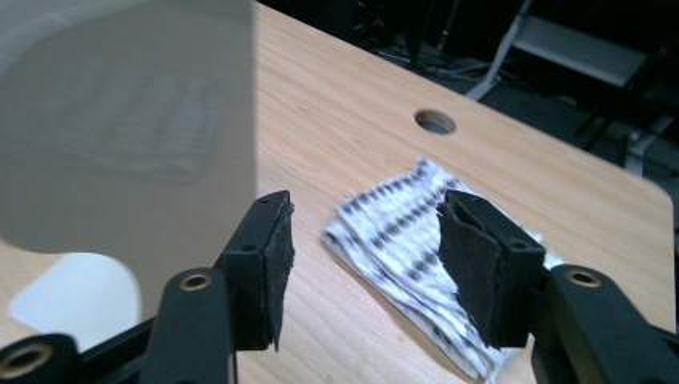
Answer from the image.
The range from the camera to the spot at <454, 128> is 15.9 in.
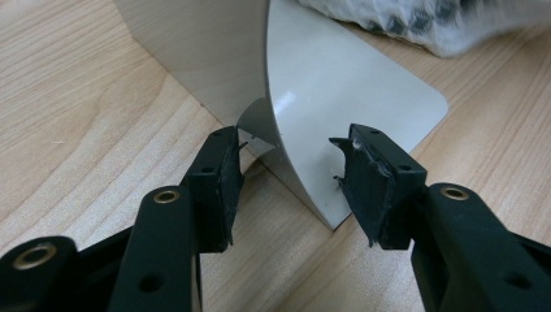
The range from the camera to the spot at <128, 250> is 1.9 in.
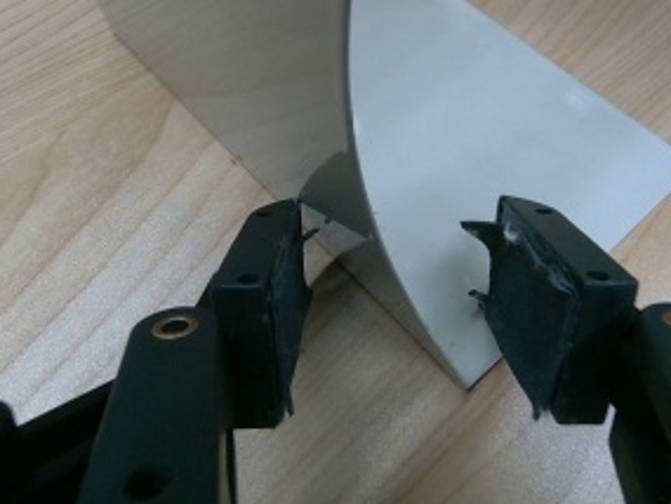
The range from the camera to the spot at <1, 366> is 4.2 in.
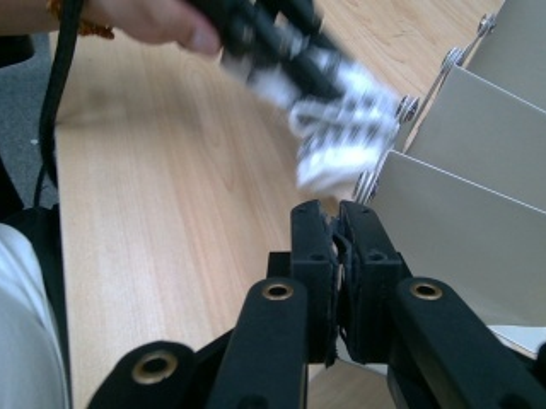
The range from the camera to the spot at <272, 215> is 11.4 in.
